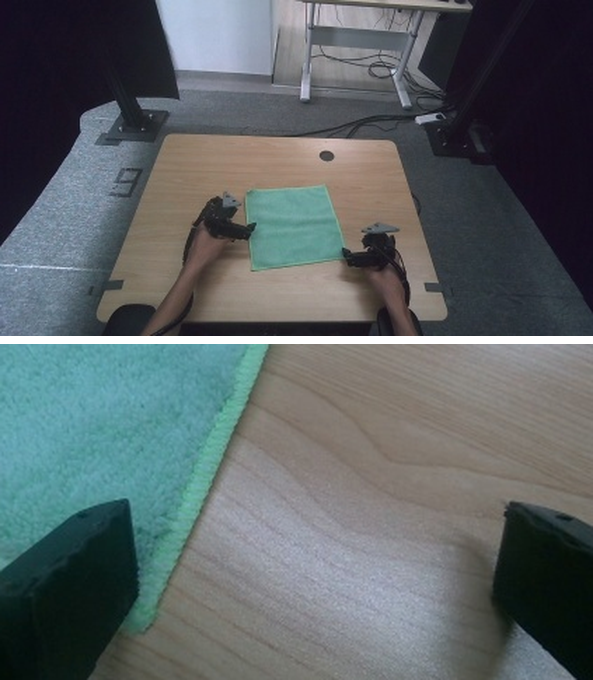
Between the bench at (x=405, y=440) and the surface at (x=196, y=490), the distance is 0.06 metres.
The 3D distance between the surface at (x=411, y=548) and the surface at (x=154, y=413) comes to 0.08 metres.
Taking depth into account, the surface at (x=305, y=377) and the surface at (x=96, y=399) are 0.06 metres apart.
